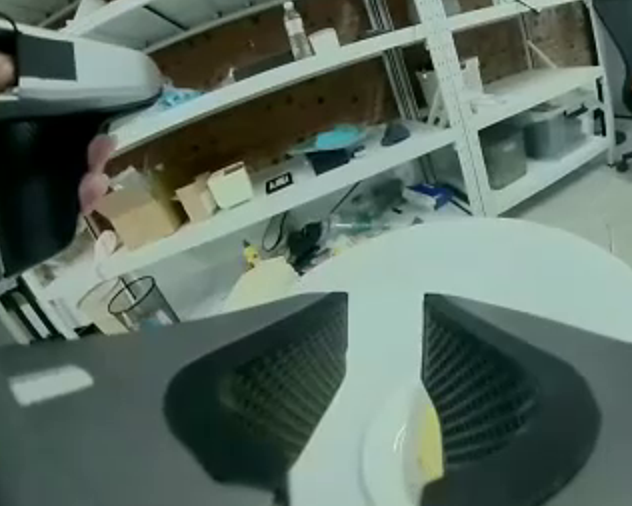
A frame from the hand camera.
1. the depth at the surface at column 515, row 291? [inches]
roughly 12.3 in
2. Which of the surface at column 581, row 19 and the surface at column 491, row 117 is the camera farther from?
the surface at column 581, row 19
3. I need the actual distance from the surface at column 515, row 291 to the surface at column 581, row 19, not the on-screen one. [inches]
roughly 98.2 in
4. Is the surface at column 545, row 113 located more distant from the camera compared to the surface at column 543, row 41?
no
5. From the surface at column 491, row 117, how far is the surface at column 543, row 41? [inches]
roughly 47.5 in
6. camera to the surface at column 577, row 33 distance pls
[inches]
roughly 48.5 in
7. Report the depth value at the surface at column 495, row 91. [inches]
roughly 47.6 in
